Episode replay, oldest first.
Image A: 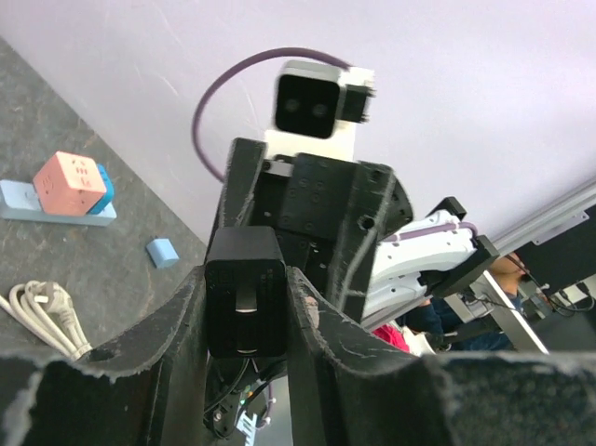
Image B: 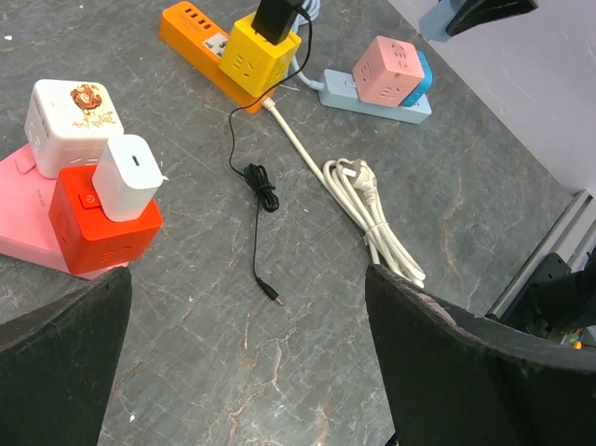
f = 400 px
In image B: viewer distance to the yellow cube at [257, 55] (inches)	16.5
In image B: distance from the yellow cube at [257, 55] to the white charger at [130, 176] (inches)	9.4
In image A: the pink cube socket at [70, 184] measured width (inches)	3.1
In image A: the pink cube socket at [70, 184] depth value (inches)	19.5
